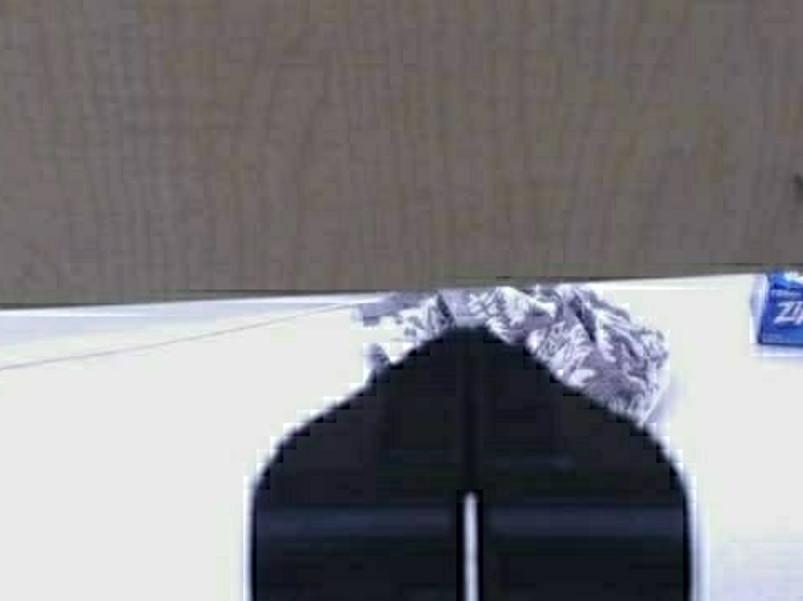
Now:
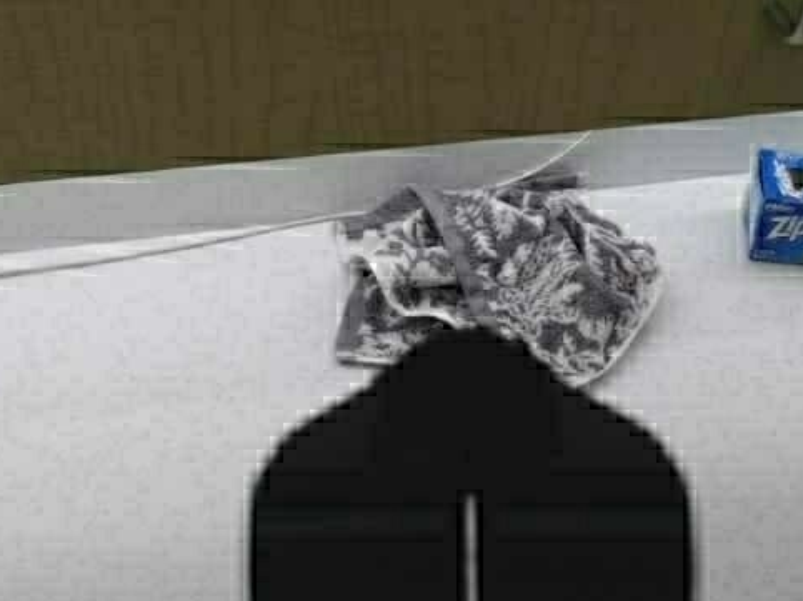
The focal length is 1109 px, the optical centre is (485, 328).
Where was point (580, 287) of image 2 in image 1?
[592, 372]
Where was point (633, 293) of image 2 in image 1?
[644, 378]
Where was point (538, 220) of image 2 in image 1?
[550, 307]
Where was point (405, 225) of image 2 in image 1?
[420, 312]
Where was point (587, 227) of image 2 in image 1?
[597, 313]
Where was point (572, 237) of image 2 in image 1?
[583, 323]
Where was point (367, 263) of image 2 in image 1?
[381, 349]
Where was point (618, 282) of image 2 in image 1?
[629, 366]
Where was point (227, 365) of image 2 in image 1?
[248, 451]
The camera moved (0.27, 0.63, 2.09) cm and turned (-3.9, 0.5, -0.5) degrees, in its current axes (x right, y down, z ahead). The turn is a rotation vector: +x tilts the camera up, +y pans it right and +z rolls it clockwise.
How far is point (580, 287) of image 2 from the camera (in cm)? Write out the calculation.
In image 1: (592, 372)
Lens distortion: small
With the camera's turn undone = (592, 372) rotated by (3.9, -0.5, 0.5) degrees = (582, 297)
Disparity in y = 297 - 287 = 10 px
Pixels from centre = 297 - 328 = -31 px
Depth = (focal length * move down - pixels from centre * move ahead) / disparity = (1109 * 0.63 - (-31) * 2.09) / 10 = (698.67 - (-64.79)) / 10 = 763.46 / 10 = 76.3 cm
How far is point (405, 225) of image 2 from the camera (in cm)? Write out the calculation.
In image 1: (420, 312)
Lens distortion: small
With the camera's turn undone = (420, 312) rotated by (3.9, -0.5, 0.5) degrees = (411, 236)
Disparity in y = 236 - 225 = 11 px
Pixels from centre = 236 - 328 = -92 px
Depth = (focal length * move down - pixels from centre * move ahead) / disparity = (1109 * 0.63 - (-92) * 2.09) / 11 = (698.67 - (-192.28)) / 11 = 890.95 / 11 = 81.0 cm
